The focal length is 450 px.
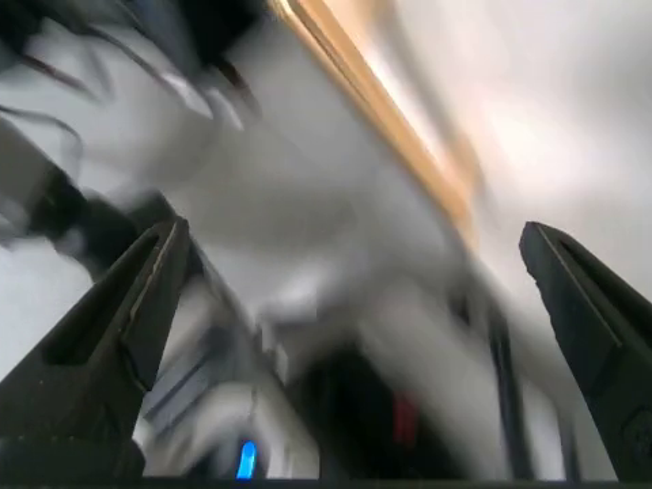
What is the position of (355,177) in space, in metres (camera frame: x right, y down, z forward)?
(0.060, -0.138, 0.913)

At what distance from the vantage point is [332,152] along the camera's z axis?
848 mm

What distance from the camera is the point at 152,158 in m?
0.69

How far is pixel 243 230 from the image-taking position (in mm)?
855

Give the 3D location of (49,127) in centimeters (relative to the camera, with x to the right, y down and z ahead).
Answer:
(-37.9, -16.1, 60.6)

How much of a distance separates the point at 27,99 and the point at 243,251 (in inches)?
17.11

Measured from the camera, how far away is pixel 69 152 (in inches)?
24.96

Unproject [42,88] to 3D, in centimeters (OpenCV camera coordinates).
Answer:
(-37.2, -20.5, 58.1)

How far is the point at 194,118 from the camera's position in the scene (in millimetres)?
686

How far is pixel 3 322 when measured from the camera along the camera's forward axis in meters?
0.69

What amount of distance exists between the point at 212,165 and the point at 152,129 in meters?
0.11

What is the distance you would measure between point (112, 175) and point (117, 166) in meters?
0.02

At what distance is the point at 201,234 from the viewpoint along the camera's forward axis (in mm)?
817

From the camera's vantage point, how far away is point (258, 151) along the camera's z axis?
2.516 ft

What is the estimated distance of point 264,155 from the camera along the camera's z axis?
0.78m
